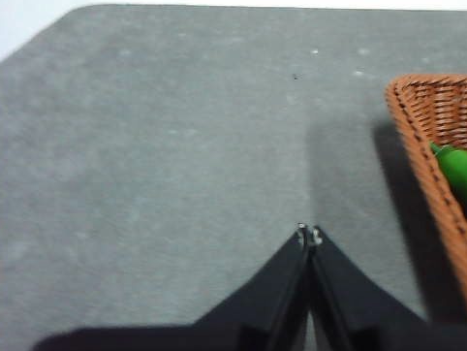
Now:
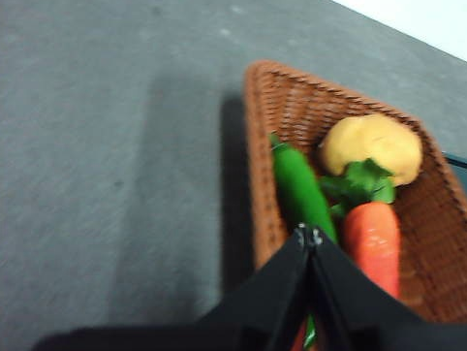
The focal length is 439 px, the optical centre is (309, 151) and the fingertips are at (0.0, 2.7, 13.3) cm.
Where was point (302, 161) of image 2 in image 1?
out of view
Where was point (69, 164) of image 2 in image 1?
[256, 215]
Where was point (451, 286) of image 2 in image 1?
out of view
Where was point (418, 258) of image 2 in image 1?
out of view
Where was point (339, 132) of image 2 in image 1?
out of view
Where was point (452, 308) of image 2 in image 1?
out of view
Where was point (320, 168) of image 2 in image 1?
out of view
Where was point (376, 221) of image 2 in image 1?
out of view
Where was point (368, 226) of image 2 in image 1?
out of view
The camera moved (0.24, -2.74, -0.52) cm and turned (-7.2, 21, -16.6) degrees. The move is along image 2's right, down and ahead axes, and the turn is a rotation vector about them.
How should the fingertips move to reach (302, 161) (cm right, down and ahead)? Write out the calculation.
Match in image 1: out of view, so can't triangulate
Depth by eye ≈ 32.9 cm
Right of the camera = (x - centre x) · depth / focal length = (302 - 309) · 32.9 / 439 = -0.5 cm
Down from the camera = (y - centre y) · depth / focal length = (161 - 151) · 32.9 / 439 = 0.7 cm
From the fingertips = (right, down, depth) - fingertips = (-0.5, 0.7, 32.9) - (0.0, 2.7, 13.3) = (-0.5, -2.0, 19.6) cm
Between the fingers? no
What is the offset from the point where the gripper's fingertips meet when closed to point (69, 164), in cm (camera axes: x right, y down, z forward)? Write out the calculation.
Match in image 1: (256, 215)
Lens distortion: small
Corrected for the turn = (256, 215) rotated by (7.2, -21, 16.6) degrees = (70, 119)
Shift in y = 119 - 164 = -45 px
Pixels from centre = 119 - 151 = -32 px
Depth = (focal length · move down - pixels from centre · move ahead) / shift = (439 · (-2.74) - (-32) · (-0.52)) / (-45) = (-1202.86 - 16.64) / (-45) = -1219.5 / (-45) = 27.1 cm
Right of the camera = (x - centre x) · depth / focal length = (69 - 309) · 27.1 / 439 = -14.8 cm
Down from the camera = (y - centre y) · depth / focal length = (164 - 151) · 27.1 / 439 = 0.8 cm
From the fingertips = (right, down, depth) - fingertips = (-14.8, 0.8, 27.1) - (0.0, 2.7, 13.3) = (-14.8, -1.9, 13.8) cm
Between the fingers? no
